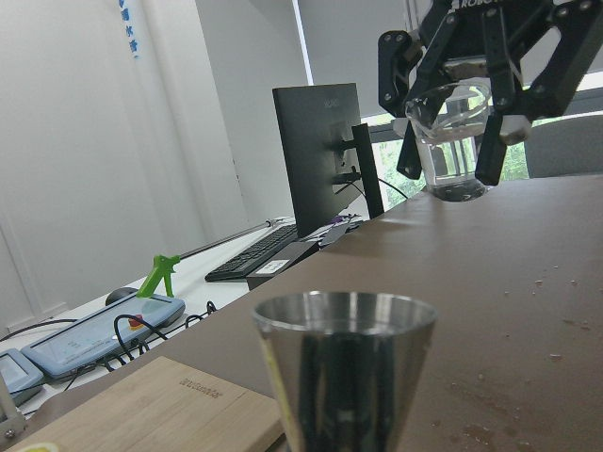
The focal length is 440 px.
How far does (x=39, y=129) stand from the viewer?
230.1cm

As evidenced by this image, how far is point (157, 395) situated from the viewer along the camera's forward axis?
19.19 inches

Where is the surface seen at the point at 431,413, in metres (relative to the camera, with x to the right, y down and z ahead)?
(0.119, 0.169, 0.400)

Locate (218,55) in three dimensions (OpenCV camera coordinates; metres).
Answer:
(-0.444, -0.920, 2.322)

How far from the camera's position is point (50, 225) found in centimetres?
234.0

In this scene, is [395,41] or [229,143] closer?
[395,41]

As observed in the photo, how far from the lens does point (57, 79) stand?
237.3 centimetres

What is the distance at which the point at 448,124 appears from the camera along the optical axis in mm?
261

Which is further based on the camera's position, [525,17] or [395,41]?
[395,41]

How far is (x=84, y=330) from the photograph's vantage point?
968mm

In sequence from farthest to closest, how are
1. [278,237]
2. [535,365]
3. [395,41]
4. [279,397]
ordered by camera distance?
[278,237], [535,365], [395,41], [279,397]

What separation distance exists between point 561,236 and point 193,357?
62.3 centimetres

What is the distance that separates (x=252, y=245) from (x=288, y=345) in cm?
127.3

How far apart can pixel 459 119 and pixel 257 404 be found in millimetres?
330

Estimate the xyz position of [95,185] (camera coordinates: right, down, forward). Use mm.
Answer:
(-1195, -247, 2536)

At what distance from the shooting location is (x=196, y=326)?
68.7 cm

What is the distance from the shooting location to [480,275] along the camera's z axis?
0.660 meters

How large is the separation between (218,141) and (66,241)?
998mm

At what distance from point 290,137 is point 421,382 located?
595mm

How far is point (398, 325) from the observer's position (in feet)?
0.680

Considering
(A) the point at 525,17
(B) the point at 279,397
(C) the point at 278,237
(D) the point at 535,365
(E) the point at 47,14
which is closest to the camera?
(B) the point at 279,397

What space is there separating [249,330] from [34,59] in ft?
7.709

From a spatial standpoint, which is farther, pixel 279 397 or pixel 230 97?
pixel 230 97
